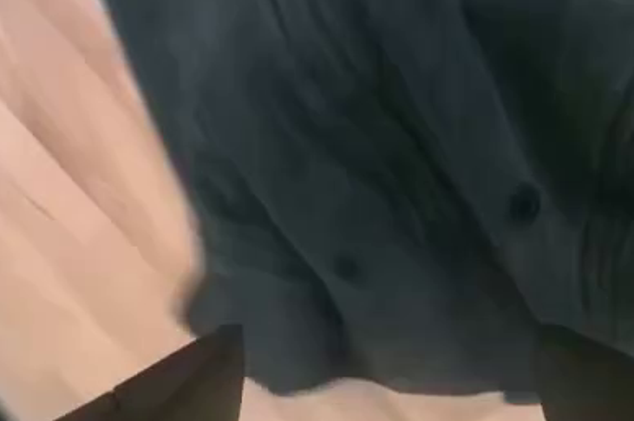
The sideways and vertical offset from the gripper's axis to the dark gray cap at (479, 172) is 1.3 inches to the right and 0.9 inches up.
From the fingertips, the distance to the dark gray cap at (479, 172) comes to 3.0 inches.
